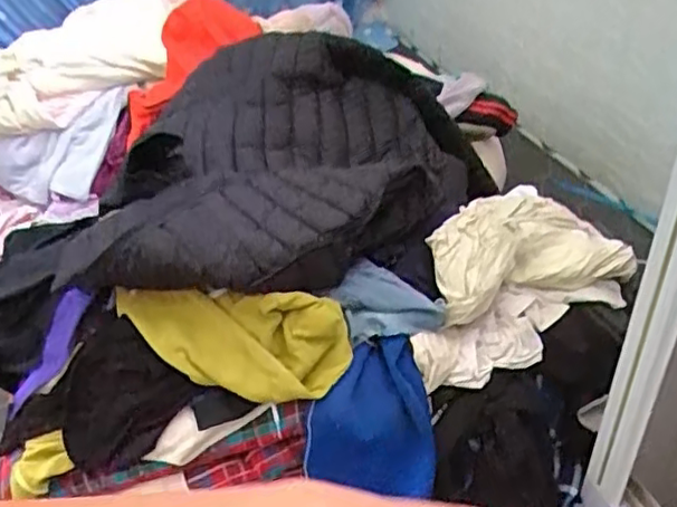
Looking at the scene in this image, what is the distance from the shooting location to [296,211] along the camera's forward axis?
100.6cm

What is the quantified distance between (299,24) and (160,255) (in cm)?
101.0

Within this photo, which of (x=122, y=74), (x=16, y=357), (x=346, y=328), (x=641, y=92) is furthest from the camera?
(x=122, y=74)

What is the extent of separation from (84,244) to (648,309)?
0.740 metres

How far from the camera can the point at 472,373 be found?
1.004m

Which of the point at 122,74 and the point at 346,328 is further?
the point at 122,74

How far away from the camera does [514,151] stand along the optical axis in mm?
1843

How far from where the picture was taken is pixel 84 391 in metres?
0.991

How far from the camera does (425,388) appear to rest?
0.987m

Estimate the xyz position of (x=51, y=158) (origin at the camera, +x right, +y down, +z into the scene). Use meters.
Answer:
(-0.694, -0.231, 1.712)

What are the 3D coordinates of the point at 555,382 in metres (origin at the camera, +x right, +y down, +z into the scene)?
(0.326, 0.194, 1.062)

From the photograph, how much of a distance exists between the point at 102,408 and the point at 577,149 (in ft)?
4.148

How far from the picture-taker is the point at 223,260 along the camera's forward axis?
36.12 inches

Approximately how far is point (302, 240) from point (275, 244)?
1.58 inches

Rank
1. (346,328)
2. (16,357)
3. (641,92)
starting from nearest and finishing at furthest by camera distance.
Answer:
(346,328) < (16,357) < (641,92)

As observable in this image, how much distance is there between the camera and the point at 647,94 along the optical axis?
1548mm

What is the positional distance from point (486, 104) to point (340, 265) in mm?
690

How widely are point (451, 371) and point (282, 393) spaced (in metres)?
0.242

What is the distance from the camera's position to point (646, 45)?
1531mm

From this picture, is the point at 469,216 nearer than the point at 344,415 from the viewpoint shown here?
No

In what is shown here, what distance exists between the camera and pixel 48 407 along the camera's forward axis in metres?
1.015

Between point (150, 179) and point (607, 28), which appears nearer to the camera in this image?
point (150, 179)

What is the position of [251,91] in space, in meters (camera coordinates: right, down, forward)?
(-0.138, -0.259, 1.129)
